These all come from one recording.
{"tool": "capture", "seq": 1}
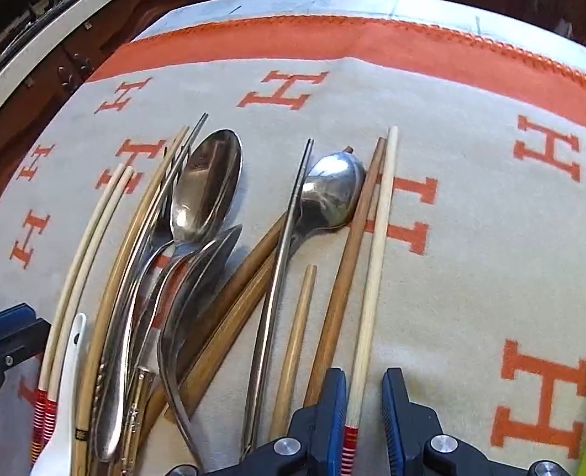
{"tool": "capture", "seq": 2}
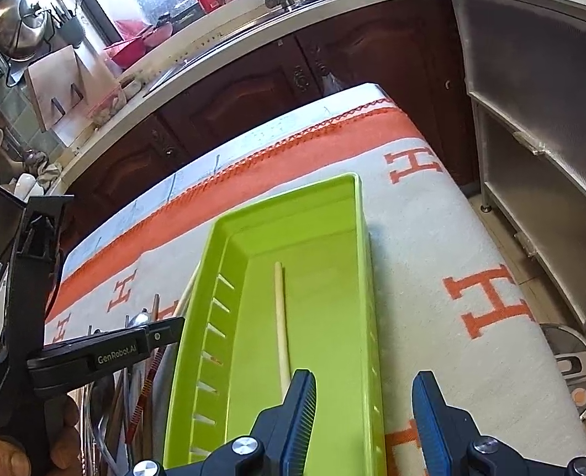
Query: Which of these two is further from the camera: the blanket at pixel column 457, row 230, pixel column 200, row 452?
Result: blanket at pixel column 457, row 230
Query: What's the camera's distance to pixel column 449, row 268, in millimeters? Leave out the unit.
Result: 197
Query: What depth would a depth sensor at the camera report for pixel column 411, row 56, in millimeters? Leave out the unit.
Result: 731
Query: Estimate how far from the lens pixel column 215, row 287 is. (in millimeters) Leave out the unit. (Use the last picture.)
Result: 238
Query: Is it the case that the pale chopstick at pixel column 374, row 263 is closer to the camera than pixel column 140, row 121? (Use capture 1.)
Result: yes
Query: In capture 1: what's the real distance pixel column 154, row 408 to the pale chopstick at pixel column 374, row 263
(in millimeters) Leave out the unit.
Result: 117
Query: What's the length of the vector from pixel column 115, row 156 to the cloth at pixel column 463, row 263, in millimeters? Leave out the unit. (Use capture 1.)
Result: 240
